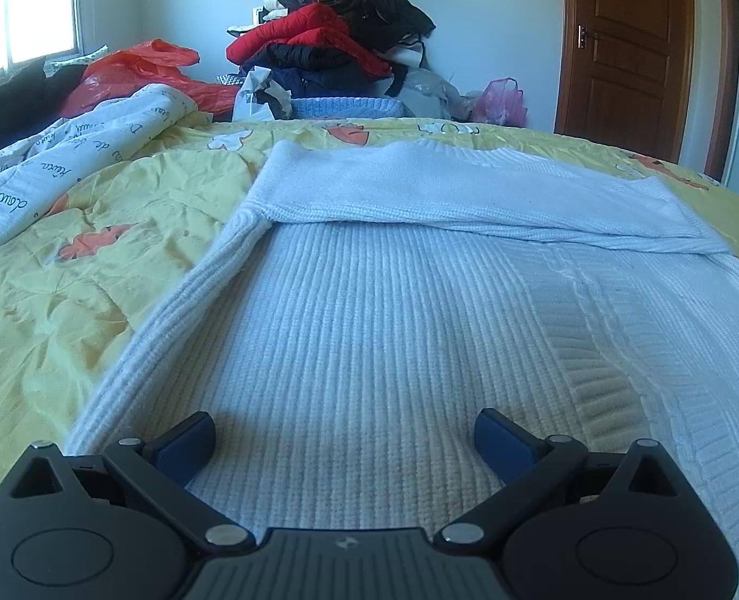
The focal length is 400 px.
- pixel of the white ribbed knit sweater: (383, 306)
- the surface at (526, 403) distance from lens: 5.8 inches
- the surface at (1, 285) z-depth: 8.6 inches
